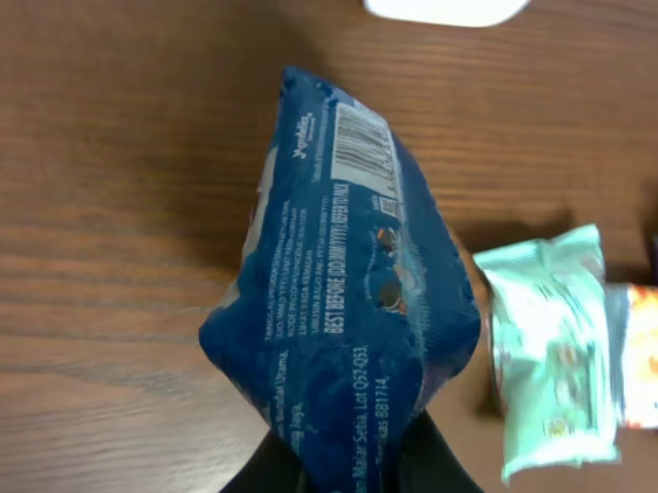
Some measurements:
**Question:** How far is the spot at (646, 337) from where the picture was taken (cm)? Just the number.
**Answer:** 22.5

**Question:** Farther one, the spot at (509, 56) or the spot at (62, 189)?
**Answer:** spot at (509, 56)

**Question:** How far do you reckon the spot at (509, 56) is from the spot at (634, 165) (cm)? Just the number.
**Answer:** 10.7

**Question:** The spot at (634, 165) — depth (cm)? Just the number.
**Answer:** 26.9

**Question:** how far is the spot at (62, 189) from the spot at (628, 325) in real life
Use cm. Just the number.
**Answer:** 27.9

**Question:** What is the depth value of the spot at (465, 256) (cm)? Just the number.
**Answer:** 23.6

